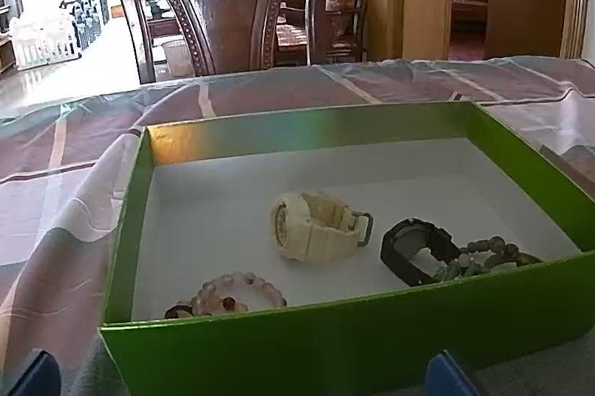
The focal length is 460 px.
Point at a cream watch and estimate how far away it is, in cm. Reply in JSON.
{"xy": [316, 227], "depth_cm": 28.0}
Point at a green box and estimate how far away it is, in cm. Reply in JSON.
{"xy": [313, 354], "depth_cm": 19.0}
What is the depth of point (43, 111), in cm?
60.8
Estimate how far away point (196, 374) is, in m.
0.192
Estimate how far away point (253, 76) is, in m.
0.646
